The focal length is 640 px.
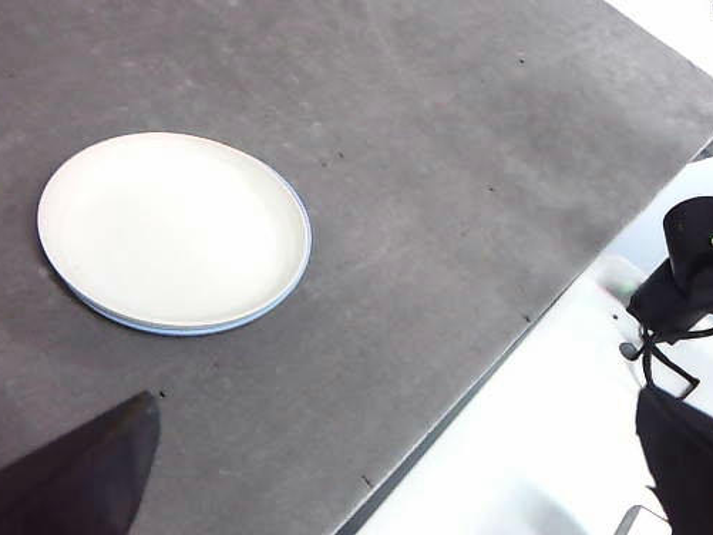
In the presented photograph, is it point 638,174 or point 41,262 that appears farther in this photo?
point 638,174

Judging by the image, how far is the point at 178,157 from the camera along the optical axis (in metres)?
0.586

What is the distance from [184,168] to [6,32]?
0.244 metres

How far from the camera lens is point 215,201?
572mm

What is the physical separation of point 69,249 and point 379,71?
410mm

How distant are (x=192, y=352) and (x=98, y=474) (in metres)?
0.403

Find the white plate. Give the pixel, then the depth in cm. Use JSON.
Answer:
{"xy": [170, 229], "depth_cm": 54.7}

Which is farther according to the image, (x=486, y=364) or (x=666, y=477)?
(x=486, y=364)

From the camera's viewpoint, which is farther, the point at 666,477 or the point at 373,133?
the point at 373,133

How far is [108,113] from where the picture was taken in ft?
2.035

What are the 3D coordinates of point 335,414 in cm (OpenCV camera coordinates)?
(-1.6, 11.1, 49.4)

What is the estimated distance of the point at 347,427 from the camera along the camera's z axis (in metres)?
0.490

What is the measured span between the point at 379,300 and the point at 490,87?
37.2 cm

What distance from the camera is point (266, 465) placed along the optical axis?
461 millimetres

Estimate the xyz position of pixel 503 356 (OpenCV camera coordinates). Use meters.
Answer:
(0.129, 0.078, 0.561)

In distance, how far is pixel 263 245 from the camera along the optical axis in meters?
0.557

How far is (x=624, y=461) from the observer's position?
20.59 inches

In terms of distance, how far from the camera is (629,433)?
539mm
